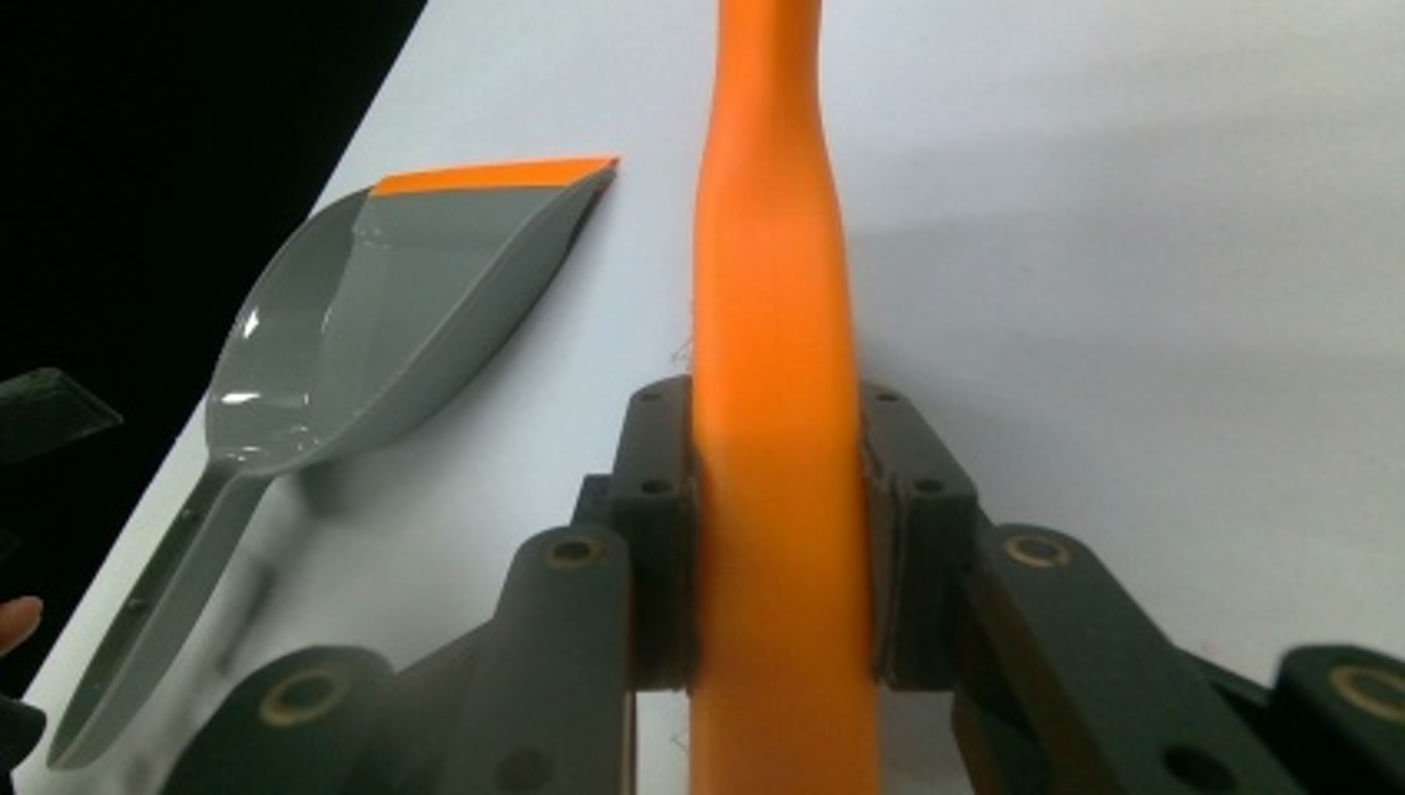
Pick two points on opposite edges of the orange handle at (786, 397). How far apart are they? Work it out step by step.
Physical size ≈ 1.9 cm
Edge pixels: (697, 397), (856, 397)
Size in pixels = 856 - 697 = 159 px
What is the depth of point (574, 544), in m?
0.072
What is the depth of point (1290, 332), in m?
0.115
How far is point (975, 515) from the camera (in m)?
0.073
